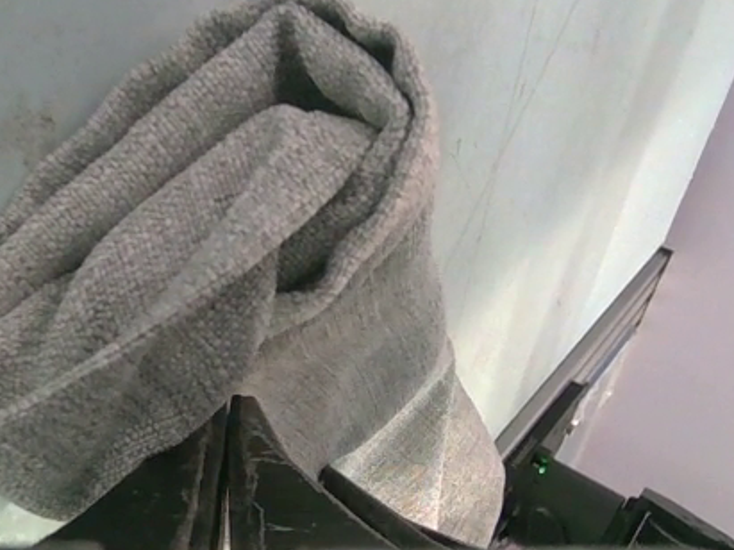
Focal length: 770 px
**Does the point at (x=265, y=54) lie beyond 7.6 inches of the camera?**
no

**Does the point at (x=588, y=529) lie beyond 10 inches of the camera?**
yes

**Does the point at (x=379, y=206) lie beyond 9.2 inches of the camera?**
no

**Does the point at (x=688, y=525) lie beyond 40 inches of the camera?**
no

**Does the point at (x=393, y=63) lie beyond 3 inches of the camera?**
yes

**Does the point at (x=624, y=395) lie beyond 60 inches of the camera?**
no

